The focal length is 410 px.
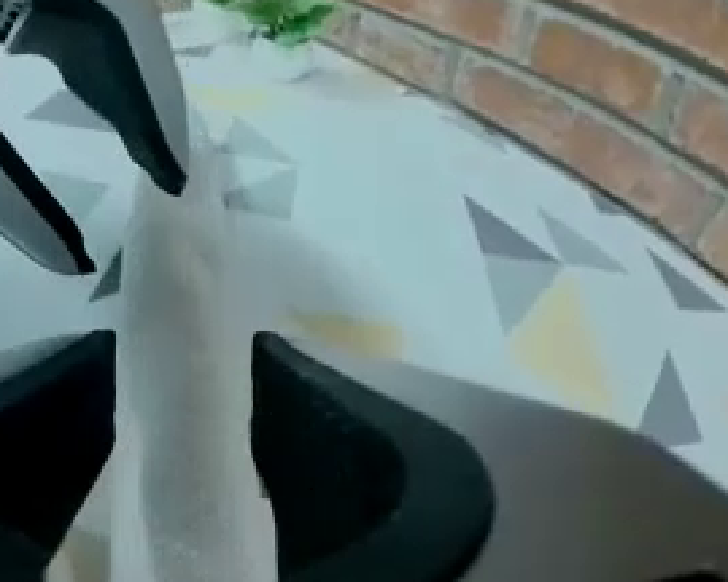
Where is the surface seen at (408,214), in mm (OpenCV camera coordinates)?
(30, -49, 280)

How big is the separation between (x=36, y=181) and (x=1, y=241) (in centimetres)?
11.5

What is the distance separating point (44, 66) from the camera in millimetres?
294

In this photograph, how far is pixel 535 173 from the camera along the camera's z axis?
1.149ft

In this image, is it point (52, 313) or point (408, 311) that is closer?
point (52, 313)

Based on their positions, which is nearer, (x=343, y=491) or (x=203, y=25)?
(x=343, y=491)

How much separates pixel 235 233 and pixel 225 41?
0.330 metres

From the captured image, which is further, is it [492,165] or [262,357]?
[492,165]

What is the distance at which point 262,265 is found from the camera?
8.69 inches

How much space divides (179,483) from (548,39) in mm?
375

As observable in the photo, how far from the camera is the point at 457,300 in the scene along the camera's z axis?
244 millimetres

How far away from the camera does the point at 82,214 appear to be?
20.1cm

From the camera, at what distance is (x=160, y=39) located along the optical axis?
116mm

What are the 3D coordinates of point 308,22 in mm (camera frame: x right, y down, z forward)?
(-34, -231, 311)

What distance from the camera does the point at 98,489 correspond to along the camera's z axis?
133 millimetres

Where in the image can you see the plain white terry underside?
(179,542)

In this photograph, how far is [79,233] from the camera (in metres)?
0.119

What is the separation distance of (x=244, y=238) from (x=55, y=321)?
0.113m
